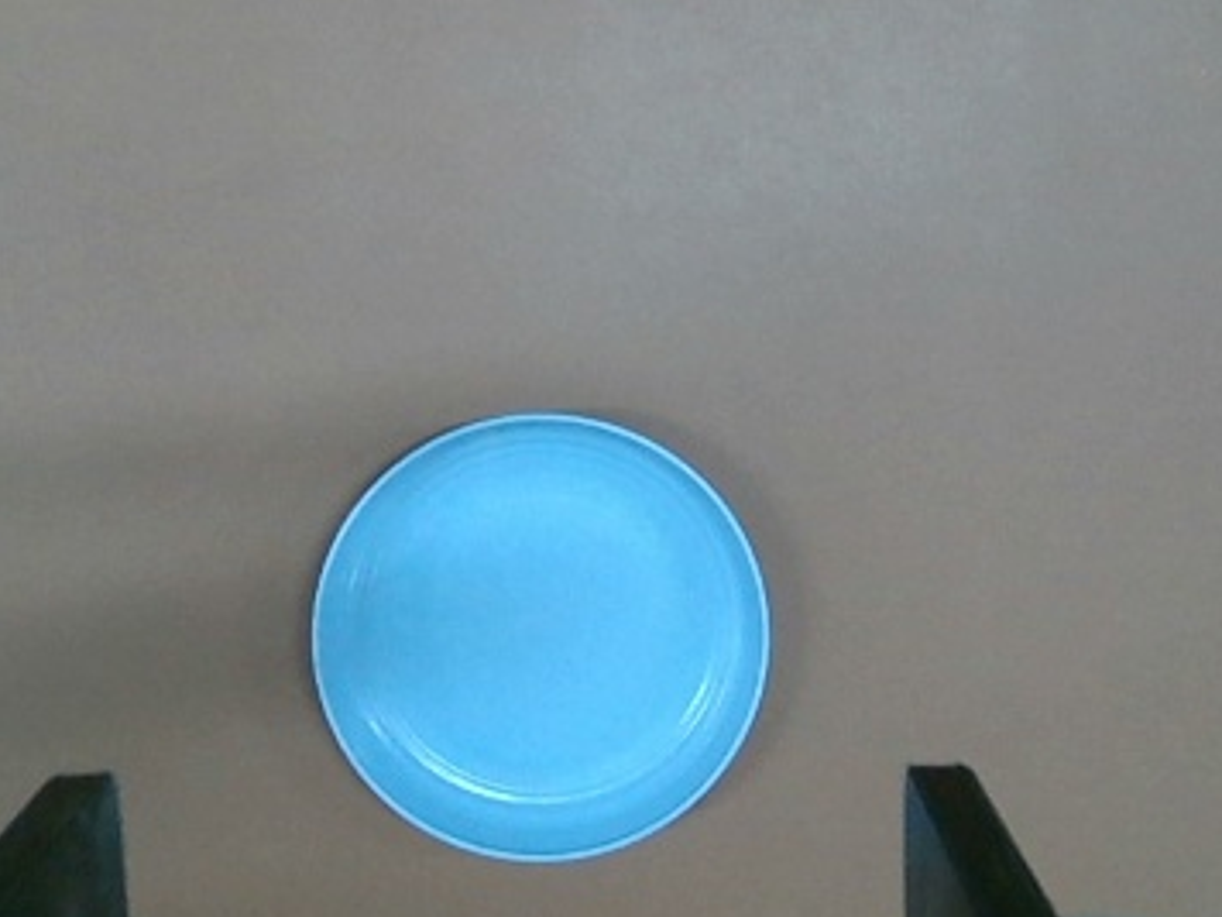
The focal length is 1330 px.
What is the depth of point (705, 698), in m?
0.591
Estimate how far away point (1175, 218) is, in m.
0.597
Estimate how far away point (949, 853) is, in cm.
12.8
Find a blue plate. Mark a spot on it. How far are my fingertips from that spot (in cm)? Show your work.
Where the fingertips would meet: pixel (516, 787), depth ≈ 16.4 cm
Blue plate: pixel (540, 637), depth ≈ 59.2 cm
Ahead = object depth - fingertip depth = 59.2 - 16.4 = 42.8 cm
Right of the fingertips ≈ -1.8 cm
Down from the fingertips ≈ 8.9 cm
Distance = √(ahead² + right² + down²) = √(42.8² + (-1.8)² + 8.9²) = 43.8 cm
